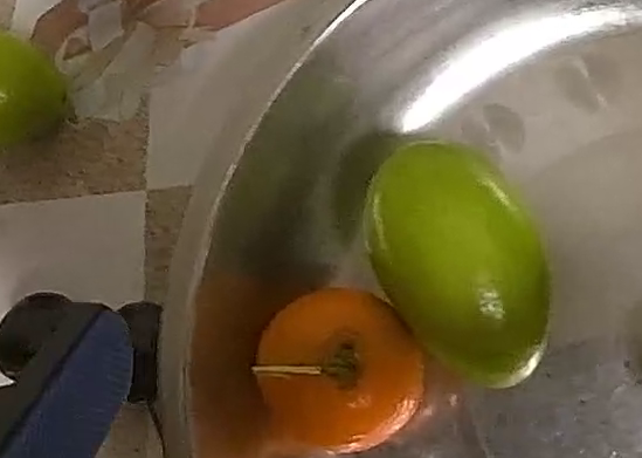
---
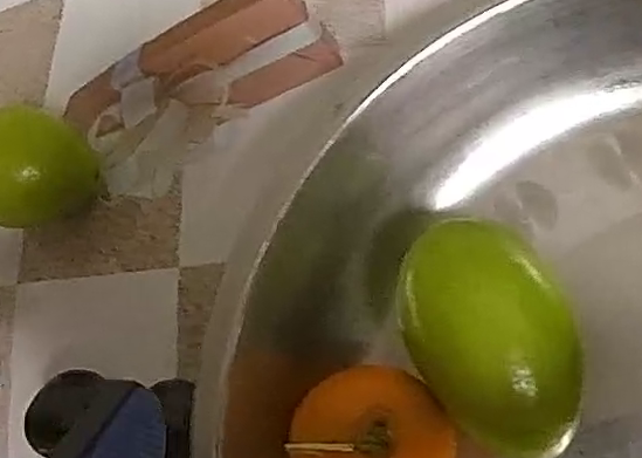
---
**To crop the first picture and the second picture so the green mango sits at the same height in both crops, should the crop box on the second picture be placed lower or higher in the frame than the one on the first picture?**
lower

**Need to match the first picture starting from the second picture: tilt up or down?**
down

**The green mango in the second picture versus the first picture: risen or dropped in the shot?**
dropped

